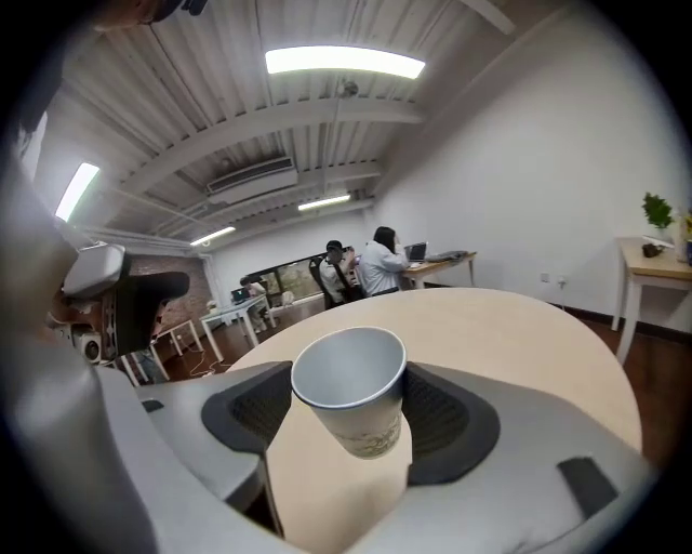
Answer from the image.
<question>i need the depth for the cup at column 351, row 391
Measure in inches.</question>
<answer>The cup at column 351, row 391 is at a depth of 4.3 inches.</answer>
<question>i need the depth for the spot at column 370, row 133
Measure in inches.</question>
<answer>The spot at column 370, row 133 is at a depth of 87.6 inches.</answer>
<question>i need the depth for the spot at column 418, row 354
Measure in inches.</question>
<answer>The spot at column 418, row 354 is at a depth of 13.8 inches.</answer>
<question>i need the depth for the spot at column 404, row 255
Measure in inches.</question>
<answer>The spot at column 404, row 255 is at a depth of 56.5 inches.</answer>
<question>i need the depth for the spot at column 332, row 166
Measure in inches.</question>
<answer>The spot at column 332, row 166 is at a depth of 117.8 inches.</answer>
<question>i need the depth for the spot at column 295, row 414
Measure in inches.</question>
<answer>The spot at column 295, row 414 is at a depth of 10.3 inches.</answer>
